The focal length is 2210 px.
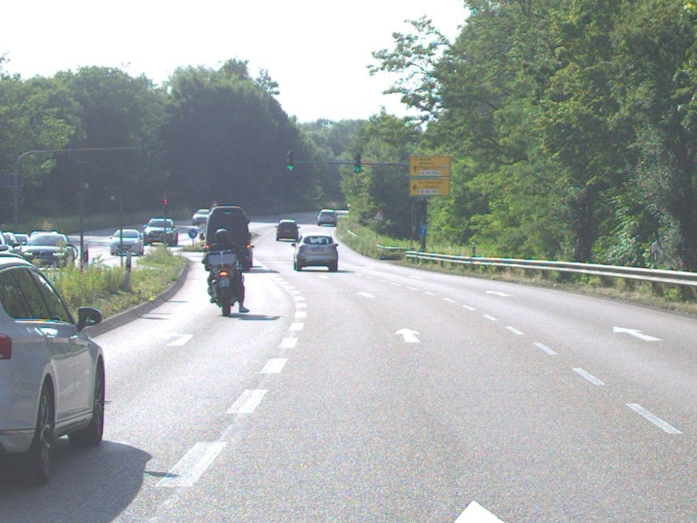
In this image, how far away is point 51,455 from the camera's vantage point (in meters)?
13.4

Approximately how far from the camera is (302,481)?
14089mm

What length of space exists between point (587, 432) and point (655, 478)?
342 cm

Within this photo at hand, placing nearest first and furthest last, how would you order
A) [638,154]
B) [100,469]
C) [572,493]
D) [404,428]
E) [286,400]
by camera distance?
[572,493]
[100,469]
[404,428]
[286,400]
[638,154]

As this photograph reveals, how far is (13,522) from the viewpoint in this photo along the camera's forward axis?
39.6ft

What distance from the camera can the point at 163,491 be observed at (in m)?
13.6

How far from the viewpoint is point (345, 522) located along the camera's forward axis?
1203 cm

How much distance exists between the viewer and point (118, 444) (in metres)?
16.7

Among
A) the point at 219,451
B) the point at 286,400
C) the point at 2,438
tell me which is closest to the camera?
the point at 2,438

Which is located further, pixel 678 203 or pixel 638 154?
pixel 638 154

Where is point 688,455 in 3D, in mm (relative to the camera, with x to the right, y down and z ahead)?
(2417, 1372, 15604)

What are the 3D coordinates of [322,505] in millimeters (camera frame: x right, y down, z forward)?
(-149, 1410, 12805)

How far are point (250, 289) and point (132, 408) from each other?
2479 cm

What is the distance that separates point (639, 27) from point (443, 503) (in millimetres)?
46848

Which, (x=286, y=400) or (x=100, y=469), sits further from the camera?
(x=286, y=400)

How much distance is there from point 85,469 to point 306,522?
3219mm

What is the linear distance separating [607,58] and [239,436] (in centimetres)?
5242

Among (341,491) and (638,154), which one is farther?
(638,154)

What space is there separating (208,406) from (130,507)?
7599mm

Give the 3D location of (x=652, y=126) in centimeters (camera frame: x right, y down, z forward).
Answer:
(928, -408, 6699)

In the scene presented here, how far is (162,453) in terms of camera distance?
52.8ft

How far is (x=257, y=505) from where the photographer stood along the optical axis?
12.8 m

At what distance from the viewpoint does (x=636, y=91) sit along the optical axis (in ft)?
193
